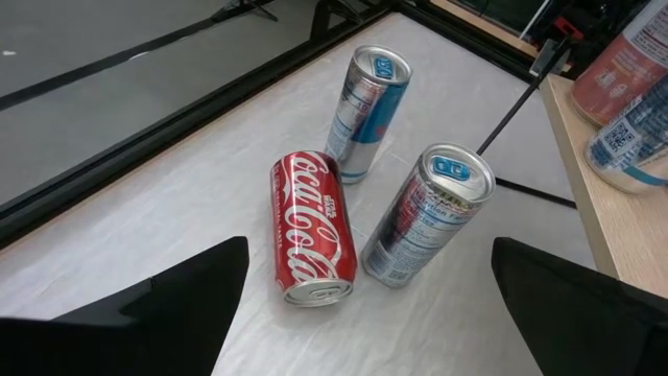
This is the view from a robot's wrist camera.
1. how long is the thing, the red can near (314, 249)
Looks like 0.125m.
2. Between the red can near (314, 249) and the slim can near (627, 147), what's the distance?
roughly 0.212m
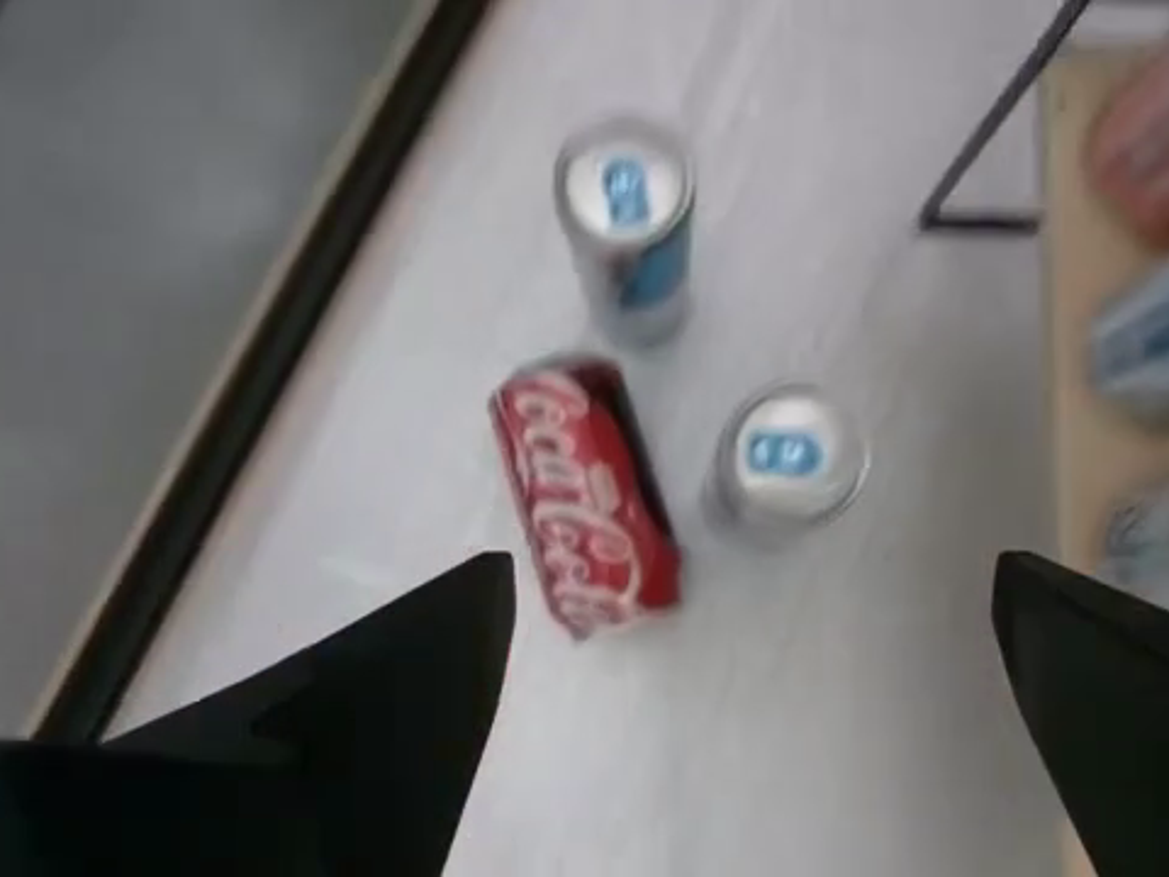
3. how long is the thing, the red Coca-Cola can near (566, 429)
Looks like 0.120m.
4. Between the silver can near (622, 169) and the red Coca-Cola can near (566, 429), what's the distance?
roughly 0.112m
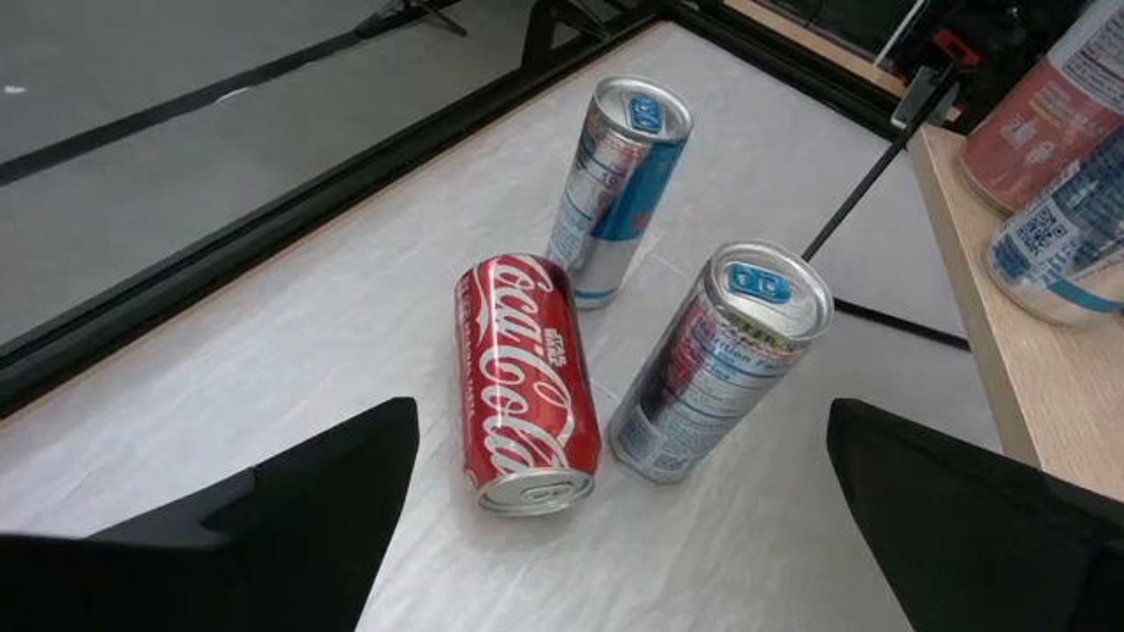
5. Between the red Coca-Cola can near (529, 420) and the slim can near (1056, 248), what's the distance?
roughly 0.213m
